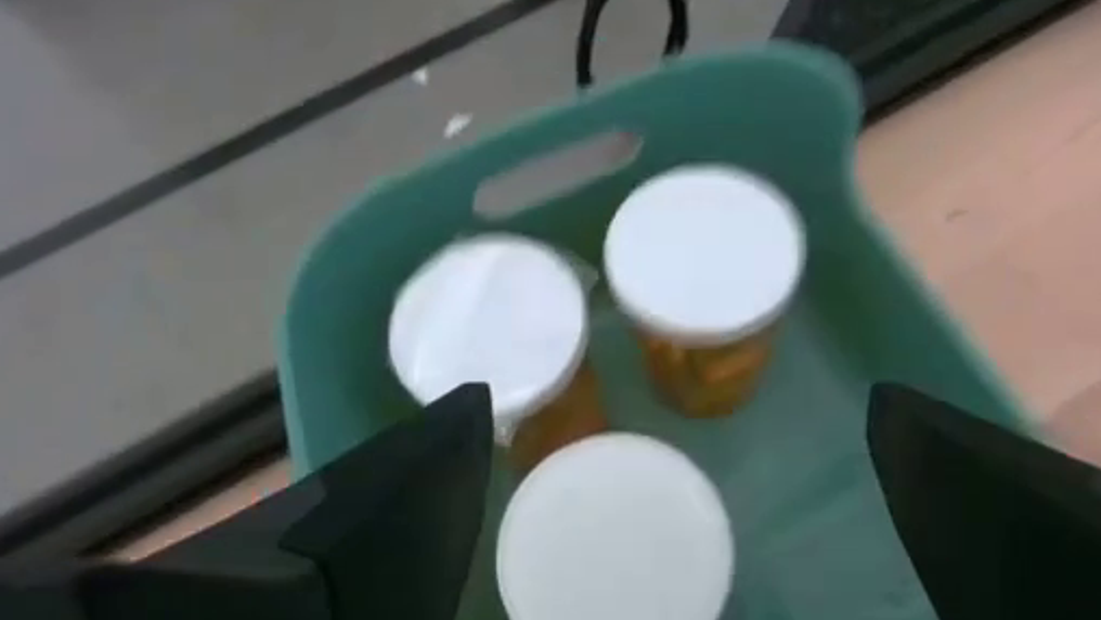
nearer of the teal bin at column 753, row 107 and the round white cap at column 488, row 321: the round white cap
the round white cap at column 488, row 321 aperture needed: 4 cm
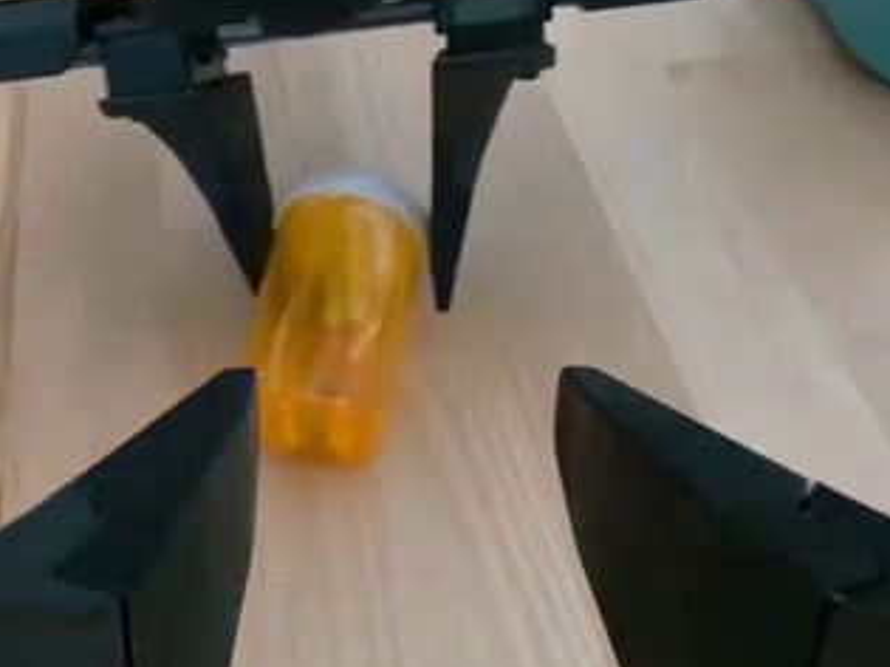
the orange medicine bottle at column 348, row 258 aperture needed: 4 cm
